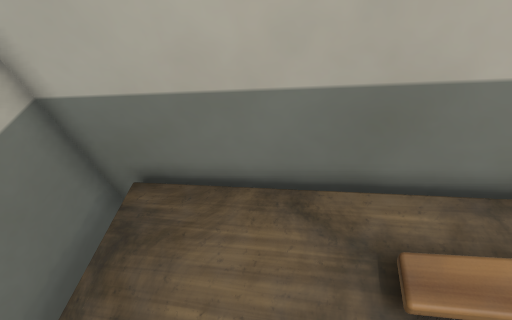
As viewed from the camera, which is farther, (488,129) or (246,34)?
(488,129)

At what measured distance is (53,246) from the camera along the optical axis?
425 millimetres

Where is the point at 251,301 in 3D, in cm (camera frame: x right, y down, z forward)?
(-0.5, 15.0, 32.6)

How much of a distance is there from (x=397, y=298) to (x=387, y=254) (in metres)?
0.04

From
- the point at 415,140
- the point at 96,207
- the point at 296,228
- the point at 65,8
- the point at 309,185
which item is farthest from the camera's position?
the point at 96,207

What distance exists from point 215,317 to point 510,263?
279 mm

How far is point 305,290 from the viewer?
324 mm

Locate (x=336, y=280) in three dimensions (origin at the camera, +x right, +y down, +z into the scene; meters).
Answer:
(0.085, 0.127, 0.325)

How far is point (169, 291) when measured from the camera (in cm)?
35.0

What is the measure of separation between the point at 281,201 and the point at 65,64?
29.8cm

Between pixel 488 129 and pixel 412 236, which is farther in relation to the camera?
pixel 412 236

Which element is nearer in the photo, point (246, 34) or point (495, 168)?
point (246, 34)

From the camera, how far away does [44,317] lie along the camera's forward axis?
1.359 feet

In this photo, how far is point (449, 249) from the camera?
1.066 feet

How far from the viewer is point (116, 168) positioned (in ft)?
1.59

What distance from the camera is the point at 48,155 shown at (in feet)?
1.36

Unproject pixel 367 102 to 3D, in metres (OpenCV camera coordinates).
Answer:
(0.110, -0.057, 0.305)

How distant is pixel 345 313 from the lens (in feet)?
0.99

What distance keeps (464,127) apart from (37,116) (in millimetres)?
499

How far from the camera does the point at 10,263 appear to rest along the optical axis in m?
0.37

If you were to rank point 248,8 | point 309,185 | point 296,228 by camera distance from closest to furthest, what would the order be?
1. point 248,8
2. point 296,228
3. point 309,185

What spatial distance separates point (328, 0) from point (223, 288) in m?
0.30

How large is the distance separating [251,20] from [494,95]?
225 mm
